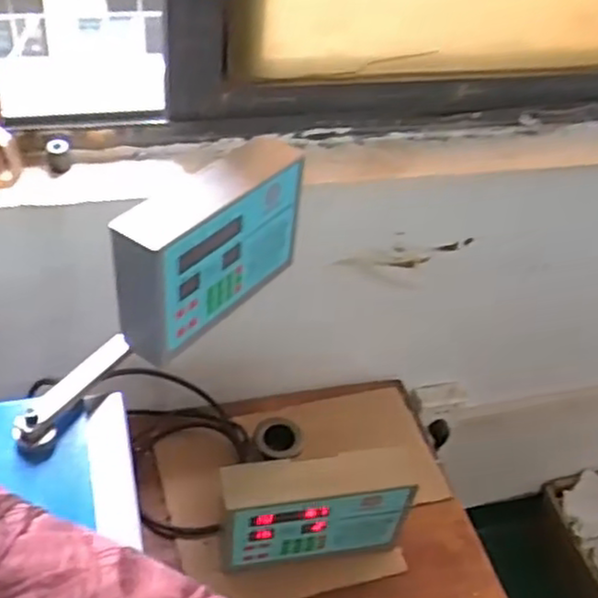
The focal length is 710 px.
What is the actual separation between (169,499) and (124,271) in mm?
423

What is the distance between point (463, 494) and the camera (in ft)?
5.26

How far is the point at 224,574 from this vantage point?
849 mm

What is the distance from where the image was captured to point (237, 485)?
2.547 feet

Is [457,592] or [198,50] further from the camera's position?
[457,592]

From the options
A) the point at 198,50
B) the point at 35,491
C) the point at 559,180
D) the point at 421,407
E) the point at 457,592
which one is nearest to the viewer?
the point at 35,491

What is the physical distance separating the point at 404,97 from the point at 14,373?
0.62 meters

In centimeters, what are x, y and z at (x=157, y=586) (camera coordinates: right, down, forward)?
(-5.1, 10.4, 24.9)

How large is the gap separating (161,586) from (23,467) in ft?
1.52

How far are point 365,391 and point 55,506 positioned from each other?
54.4 cm

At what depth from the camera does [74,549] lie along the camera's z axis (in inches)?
9.90

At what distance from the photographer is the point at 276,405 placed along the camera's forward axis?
1065 mm

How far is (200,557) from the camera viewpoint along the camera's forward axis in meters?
0.86

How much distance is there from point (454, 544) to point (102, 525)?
47.3cm

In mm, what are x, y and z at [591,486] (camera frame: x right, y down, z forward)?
(600, 386, 1472)

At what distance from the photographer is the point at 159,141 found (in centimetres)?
82.5

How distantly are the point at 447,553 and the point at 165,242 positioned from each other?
0.56 metres

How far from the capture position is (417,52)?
0.85 m

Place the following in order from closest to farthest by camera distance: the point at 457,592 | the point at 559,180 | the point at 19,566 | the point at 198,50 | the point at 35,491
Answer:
the point at 19,566, the point at 35,491, the point at 198,50, the point at 457,592, the point at 559,180

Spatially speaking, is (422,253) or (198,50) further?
(422,253)

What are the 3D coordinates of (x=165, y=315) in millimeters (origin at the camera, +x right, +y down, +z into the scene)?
(-123, 15, 654)

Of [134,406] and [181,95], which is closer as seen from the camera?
[181,95]

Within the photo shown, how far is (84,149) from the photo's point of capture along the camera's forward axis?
0.80 m
